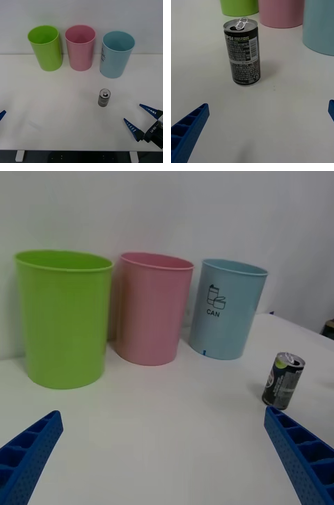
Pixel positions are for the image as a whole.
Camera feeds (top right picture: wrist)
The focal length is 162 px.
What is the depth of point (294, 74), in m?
0.307
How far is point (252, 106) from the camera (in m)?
0.244
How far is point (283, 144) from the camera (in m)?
0.194
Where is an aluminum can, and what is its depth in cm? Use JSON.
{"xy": [241, 51], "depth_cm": 24.2}
